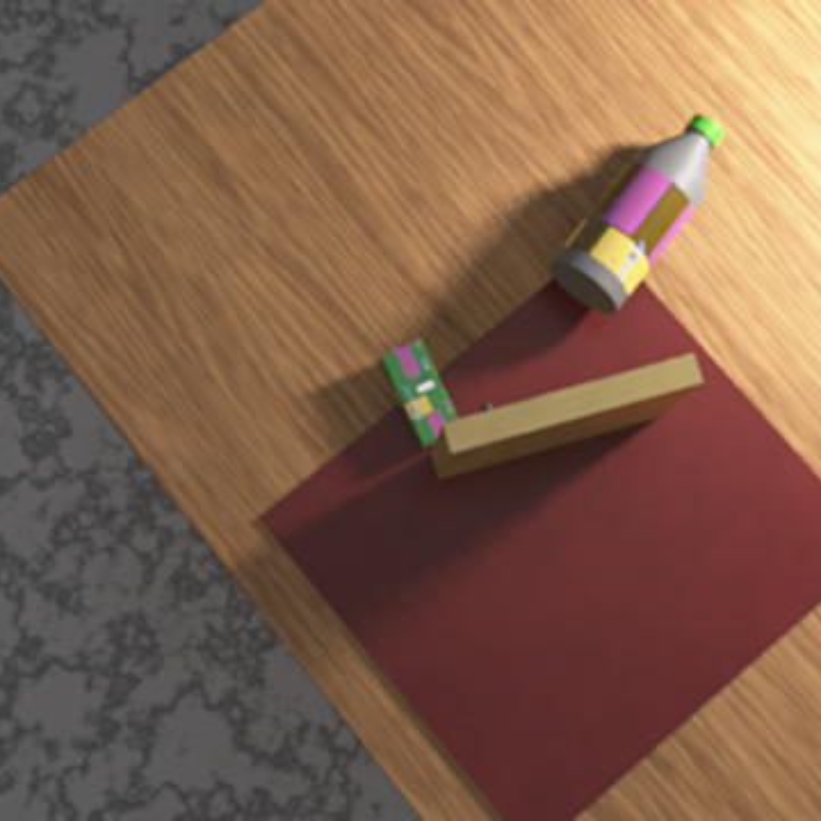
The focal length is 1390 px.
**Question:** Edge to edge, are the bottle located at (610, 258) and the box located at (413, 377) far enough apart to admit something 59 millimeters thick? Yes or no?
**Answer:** yes

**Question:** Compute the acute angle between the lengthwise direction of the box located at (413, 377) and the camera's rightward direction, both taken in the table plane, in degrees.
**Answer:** 65

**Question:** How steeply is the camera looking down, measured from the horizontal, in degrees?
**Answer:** 79

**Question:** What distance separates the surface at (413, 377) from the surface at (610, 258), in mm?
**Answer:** 183

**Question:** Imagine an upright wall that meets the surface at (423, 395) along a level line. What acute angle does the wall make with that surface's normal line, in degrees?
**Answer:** 0

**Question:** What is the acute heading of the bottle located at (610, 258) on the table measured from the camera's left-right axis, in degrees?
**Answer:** 53

